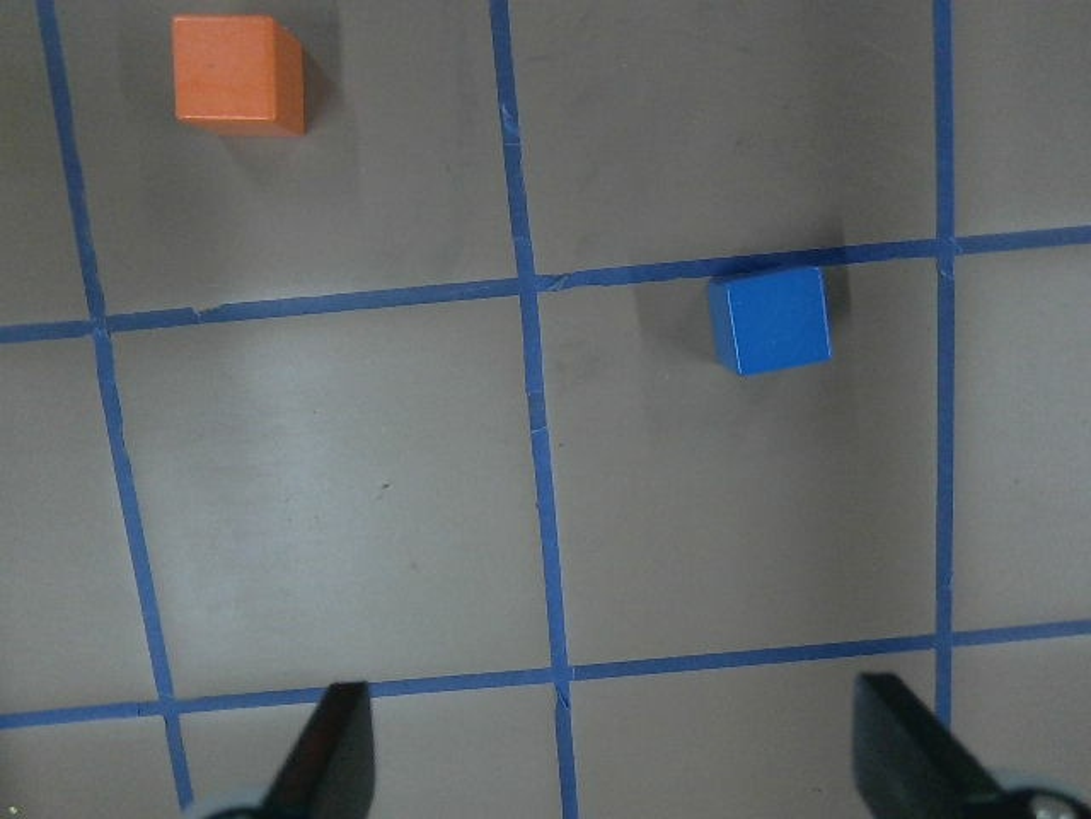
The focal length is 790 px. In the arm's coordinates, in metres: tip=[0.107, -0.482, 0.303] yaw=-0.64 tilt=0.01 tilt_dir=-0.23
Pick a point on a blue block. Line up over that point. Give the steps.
Blue block: pixel (771, 325)
Spot straight below the gripper: (568, 450)
Offset right in the image ≈ 0.103 m
Offset up in the image ≈ 0.072 m
Image right, in the arm's axes = (cos(yaw), sin(yaw)) = (cos(-0.64), sin(-0.64)) = (0.802, -0.597)
Image up, in the arm's axes = (-sin(yaw), cos(yaw)) = (0.597, 0.802)
Move = offset right × image right + offset up × image up = 0.103 × (0.802, -0.597) + 0.072 × (0.597, 0.802) = (0.126, -0.004) m
New position = tip + move = (0.107, -0.482) + (0.126, -0.004) = (0.233, -0.486) m
Distance to move = √(0.126² + (-0.004)²) = 0.126 m
Lined up to begin with (within 0.02 m)? 0.126 ≥ 0.02, so no
